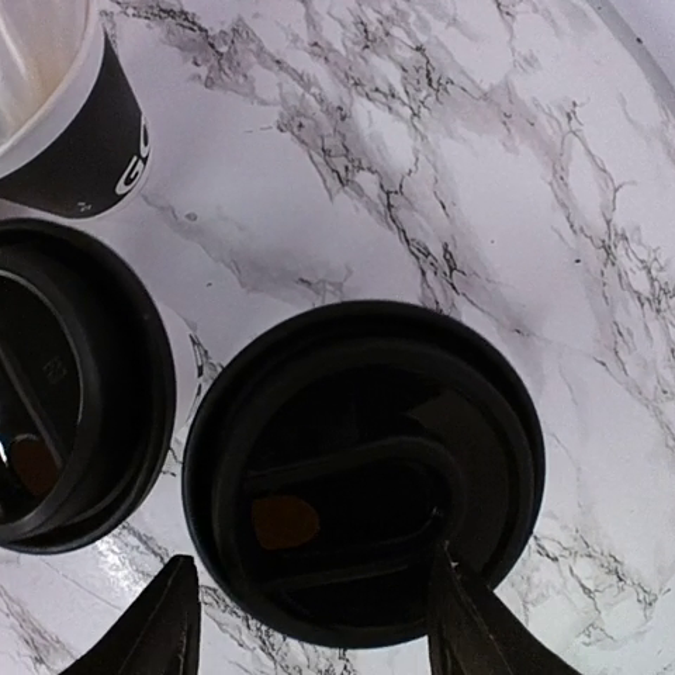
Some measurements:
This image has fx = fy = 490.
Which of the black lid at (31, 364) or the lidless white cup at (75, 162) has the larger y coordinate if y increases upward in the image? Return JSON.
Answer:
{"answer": "the lidless white cup"}
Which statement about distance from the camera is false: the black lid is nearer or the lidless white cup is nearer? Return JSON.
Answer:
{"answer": "the lidless white cup is nearer"}
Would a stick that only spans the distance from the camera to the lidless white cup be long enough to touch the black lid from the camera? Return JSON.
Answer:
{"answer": "yes"}
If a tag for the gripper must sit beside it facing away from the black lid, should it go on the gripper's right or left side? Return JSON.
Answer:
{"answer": "right"}
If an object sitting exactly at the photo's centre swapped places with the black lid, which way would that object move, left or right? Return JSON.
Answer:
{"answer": "left"}
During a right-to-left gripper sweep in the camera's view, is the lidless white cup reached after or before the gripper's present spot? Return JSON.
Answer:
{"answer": "after"}
